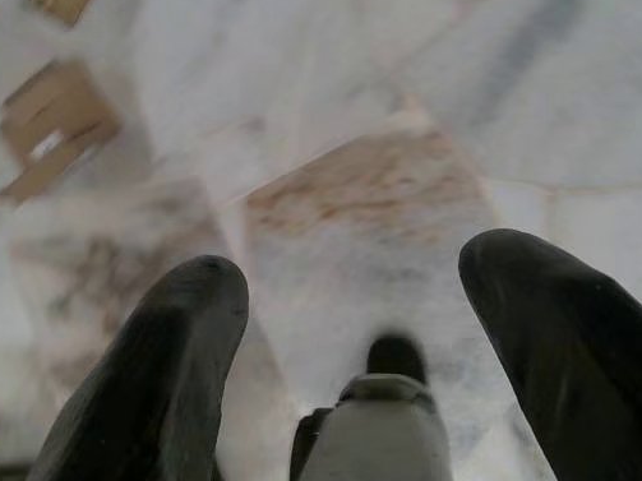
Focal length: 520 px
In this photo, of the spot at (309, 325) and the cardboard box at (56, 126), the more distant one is the cardboard box at (56, 126).
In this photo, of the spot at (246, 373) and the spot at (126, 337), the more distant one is the spot at (246, 373).
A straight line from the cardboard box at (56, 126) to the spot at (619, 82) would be 0.75 m long.
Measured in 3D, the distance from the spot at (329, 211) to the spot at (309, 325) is 0.15 m.
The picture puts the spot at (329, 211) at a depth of 0.65 m.
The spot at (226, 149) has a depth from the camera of 0.68 m.
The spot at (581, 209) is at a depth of 0.61 m.
